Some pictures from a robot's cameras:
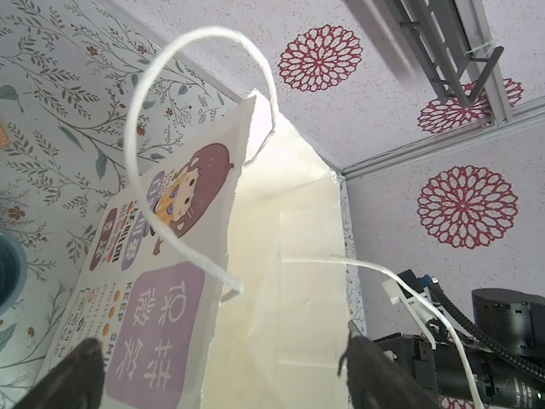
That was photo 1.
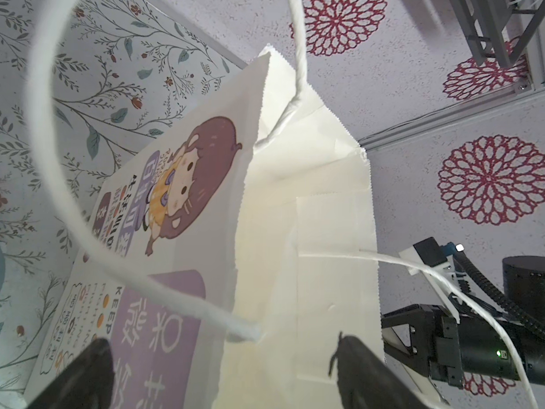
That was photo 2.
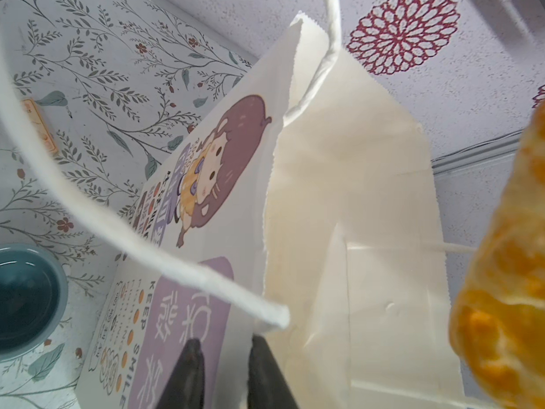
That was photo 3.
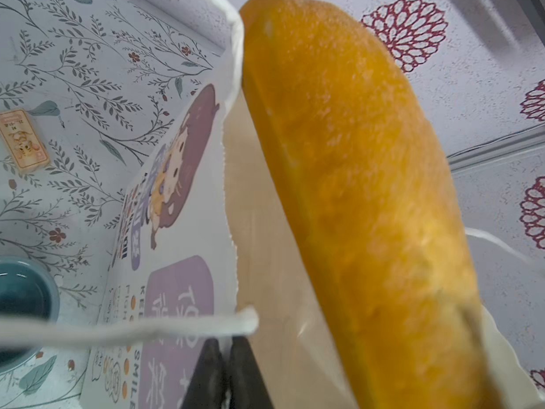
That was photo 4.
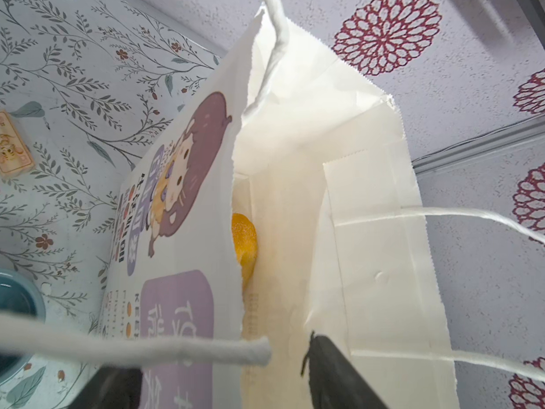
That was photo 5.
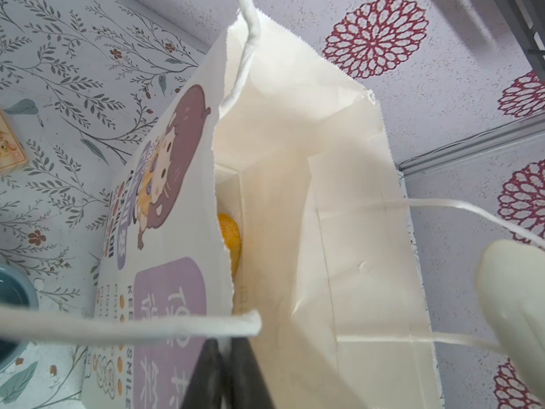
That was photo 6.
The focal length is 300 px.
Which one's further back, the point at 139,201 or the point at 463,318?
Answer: the point at 463,318
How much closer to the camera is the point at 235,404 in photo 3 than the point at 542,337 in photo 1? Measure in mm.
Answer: 296 millimetres
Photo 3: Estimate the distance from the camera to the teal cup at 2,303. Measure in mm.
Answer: ~230 millimetres
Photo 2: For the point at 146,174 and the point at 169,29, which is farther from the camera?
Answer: the point at 169,29
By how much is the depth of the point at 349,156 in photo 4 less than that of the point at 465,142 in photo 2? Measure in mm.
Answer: 735 millimetres
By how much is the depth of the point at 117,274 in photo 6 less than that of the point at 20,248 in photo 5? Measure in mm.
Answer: 60 millimetres
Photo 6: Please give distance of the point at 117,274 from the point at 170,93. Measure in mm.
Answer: ~302 millimetres
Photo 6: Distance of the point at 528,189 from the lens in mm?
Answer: ~767 millimetres
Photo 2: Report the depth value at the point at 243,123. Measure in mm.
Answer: ~150 millimetres
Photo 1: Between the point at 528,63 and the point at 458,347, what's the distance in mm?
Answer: ~597 millimetres
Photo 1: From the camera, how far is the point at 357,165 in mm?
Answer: ~1033 millimetres
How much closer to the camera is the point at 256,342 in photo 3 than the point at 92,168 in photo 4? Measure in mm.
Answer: 226 millimetres
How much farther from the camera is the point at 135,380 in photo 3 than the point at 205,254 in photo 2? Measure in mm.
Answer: 26 millimetres
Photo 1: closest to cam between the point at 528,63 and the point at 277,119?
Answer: the point at 277,119
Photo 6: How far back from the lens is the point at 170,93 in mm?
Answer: ~412 millimetres
